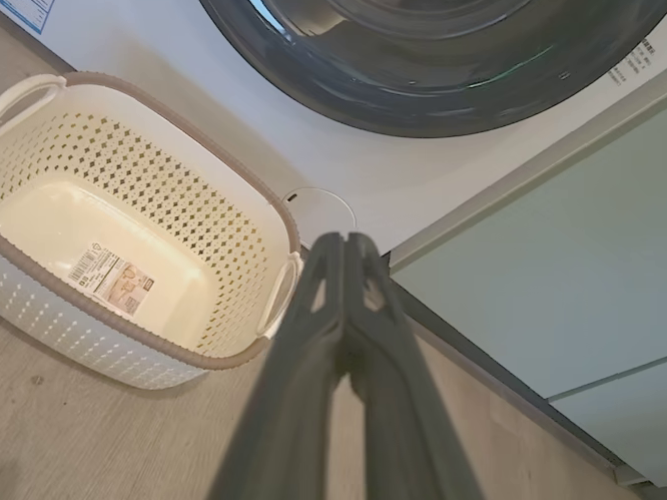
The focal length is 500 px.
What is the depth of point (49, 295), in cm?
38.5
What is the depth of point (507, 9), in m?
0.488
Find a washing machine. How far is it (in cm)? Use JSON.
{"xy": [386, 4], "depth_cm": 51.6}
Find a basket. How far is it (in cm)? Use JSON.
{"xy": [127, 241], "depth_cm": 58.2}
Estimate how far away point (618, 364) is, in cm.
80.4
